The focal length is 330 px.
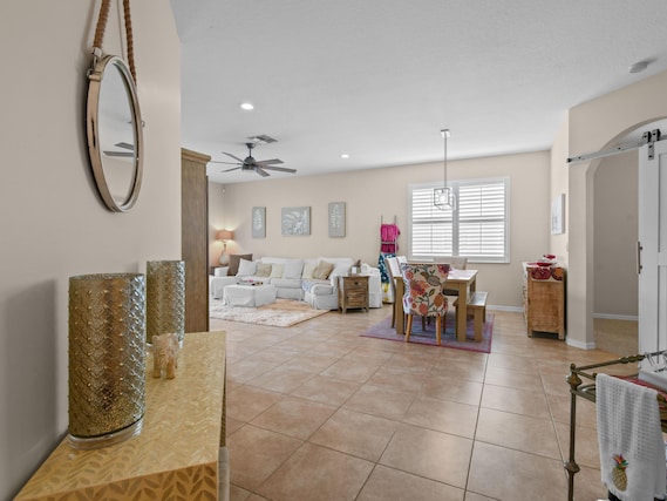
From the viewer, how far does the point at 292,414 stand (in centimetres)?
227

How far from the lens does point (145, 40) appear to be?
5.00 ft

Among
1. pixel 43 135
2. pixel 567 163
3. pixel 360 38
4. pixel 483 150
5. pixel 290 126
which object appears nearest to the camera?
pixel 43 135

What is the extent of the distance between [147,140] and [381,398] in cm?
221

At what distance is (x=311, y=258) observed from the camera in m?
7.62

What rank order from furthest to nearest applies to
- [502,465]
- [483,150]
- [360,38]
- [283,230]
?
[283,230], [483,150], [360,38], [502,465]

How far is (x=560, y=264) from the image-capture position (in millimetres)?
4305

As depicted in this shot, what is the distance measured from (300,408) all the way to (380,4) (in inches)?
107

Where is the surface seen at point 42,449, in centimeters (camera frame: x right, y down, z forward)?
(-63, 44, 76)

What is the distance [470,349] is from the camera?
3.57 m

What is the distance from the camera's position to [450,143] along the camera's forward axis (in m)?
5.05

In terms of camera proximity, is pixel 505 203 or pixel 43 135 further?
pixel 505 203

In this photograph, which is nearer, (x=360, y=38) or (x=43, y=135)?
(x=43, y=135)

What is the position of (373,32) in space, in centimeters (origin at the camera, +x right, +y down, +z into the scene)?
(29, -157, 239)

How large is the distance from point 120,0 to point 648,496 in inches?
98.2

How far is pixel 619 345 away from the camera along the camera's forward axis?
12.1 ft

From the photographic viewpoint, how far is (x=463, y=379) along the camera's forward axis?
2.81m

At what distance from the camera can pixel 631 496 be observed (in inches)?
44.1

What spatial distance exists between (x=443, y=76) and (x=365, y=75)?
72cm

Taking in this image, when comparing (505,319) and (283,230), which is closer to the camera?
(505,319)

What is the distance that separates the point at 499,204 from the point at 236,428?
5393 millimetres

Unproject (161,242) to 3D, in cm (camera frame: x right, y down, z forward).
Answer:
(-83, -4, 165)

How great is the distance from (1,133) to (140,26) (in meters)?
1.10
